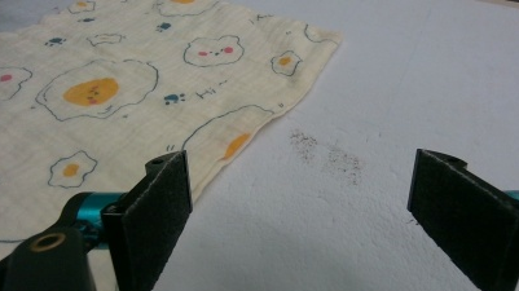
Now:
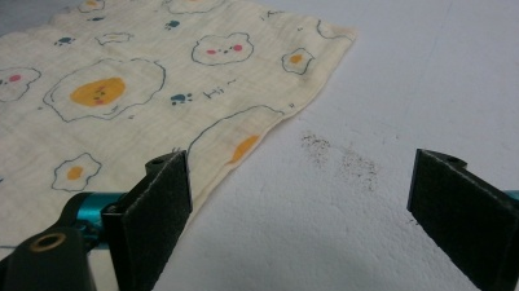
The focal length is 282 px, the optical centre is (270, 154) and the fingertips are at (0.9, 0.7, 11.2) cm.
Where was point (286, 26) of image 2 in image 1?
[275, 30]
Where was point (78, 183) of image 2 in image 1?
[74, 179]
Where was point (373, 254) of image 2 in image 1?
[358, 242]
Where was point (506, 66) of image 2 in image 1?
[480, 68]
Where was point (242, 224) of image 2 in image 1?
[235, 216]
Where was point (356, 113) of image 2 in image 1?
[342, 112]
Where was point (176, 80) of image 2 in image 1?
[169, 81]
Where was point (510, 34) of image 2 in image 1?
[484, 38]
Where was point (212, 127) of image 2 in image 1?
[205, 126]
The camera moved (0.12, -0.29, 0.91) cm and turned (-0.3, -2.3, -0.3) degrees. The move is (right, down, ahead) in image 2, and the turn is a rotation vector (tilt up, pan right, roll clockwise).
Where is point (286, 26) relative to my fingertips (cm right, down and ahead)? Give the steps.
Same point in image 1: (275, 30)
Lens distortion: small
With the camera's turn undone = (275, 30) rotated by (0.3, 2.3, 0.3) degrees = (287, 28)
Parallax in y = 28 − 26 = 2 px, too small to triangulate
Depth by eye ≈ 26.3 cm
Right of the camera = (x − centre x) × depth ÷ focal length = (286 − 270) × 26.3 ÷ 282 = 1.5 cm
Down from the camera = (y − centre y) × depth ÷ focal length = (26 − 154) × 26.3 ÷ 282 = -11.9 cm
From the fingertips = (right, down, depth) − fingertips = (1.5, -11.9, 26.3) − (0.9, 0.7, 11.2) = (0.6, -12.6, 15.1) cm
Between the fingers? no
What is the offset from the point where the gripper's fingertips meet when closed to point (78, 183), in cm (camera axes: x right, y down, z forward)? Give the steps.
Same point in image 1: (74, 179)
Lens distortion: small
With the camera's turn undone = (74, 179) rotated by (0.3, 2.3, 0.3) degrees = (90, 176)
Parallax in x = 90 − 78 = 12 px
Pixels from centre = 90 − 270 = -180 px
Depth = (focal length × move right − pixels from centre × move ahead) ÷ parallax = (282 × 0.12 − (-180) × 0.91) ÷ 12 = (33.84 − (-163.8)) ÷ 12 = 197.64 ÷ 12 = 16.5 cm
Right of the camera = (x − centre x) × depth ÷ focal length = (78 − 270) × 16.5 ÷ 282 = -11.2 cm
Down from the camera = (y − centre y) × depth ÷ focal length = (183 − 154) × 16.5 ÷ 282 = 1.7 cm
From the fingertips = (right, down, depth) − fingertips = (-11.2, 1.7, 16.5) − (0.9, 0.7, 11.2) = (-12.1, 1.0, 5.3) cm
Between the fingers? no
